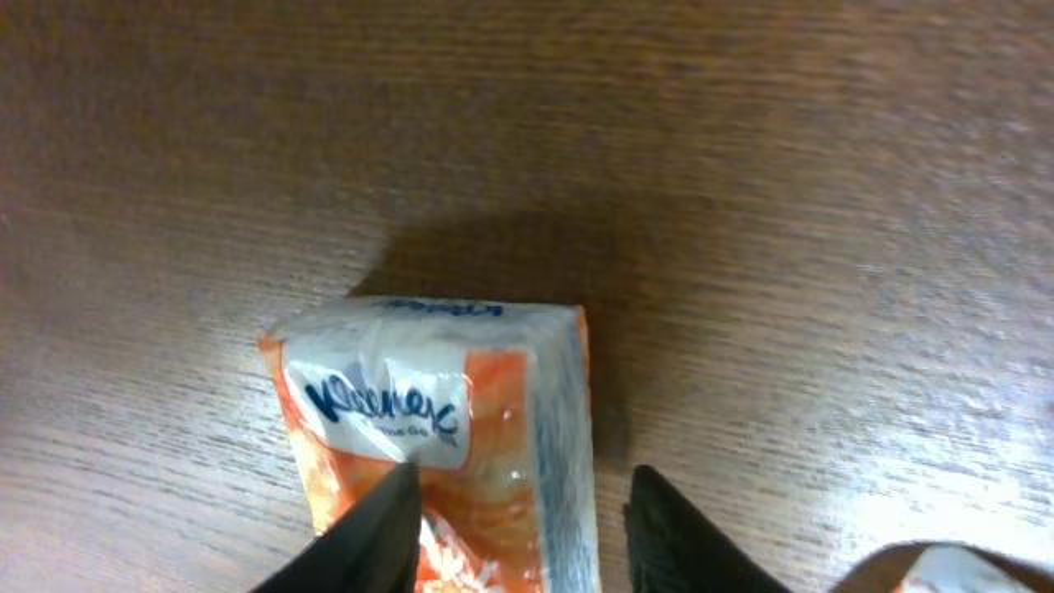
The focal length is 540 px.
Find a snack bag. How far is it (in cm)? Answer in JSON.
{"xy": [430, 381], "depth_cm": 7.8}
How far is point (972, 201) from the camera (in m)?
0.072
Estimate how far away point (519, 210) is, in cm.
9.2
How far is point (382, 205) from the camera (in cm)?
9.9
